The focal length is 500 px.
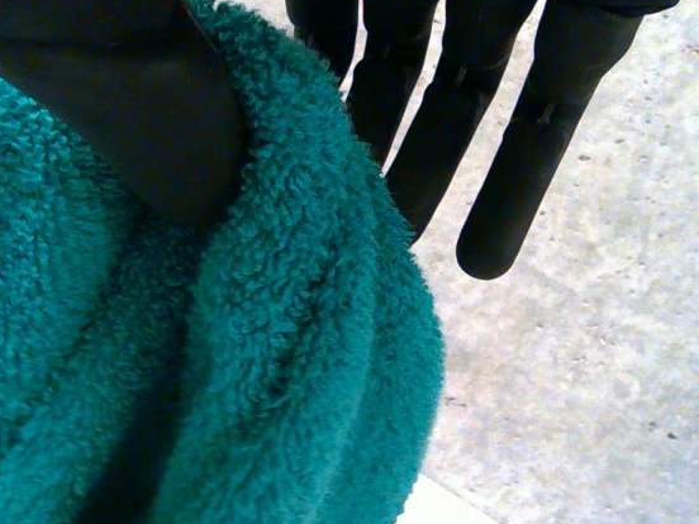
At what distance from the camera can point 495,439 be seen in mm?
636

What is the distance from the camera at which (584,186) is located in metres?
0.591

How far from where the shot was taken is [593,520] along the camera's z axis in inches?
24.23

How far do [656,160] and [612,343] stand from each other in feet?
0.710

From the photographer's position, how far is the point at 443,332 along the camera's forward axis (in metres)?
0.642

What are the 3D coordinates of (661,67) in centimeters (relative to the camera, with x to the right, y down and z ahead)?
(34.7, -21.6, 56.2)

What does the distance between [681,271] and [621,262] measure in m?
0.063

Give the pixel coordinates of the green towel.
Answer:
(247, 380)

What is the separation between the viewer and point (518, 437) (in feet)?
2.066

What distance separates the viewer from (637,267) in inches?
23.04

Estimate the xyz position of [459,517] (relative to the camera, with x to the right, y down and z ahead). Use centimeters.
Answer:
(13.5, 31.5, 61.6)

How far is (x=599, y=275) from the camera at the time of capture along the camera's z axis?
23.44 inches

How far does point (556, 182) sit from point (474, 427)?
320 mm

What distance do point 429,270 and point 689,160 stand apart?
12.29 inches

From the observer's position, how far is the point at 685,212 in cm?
56.9
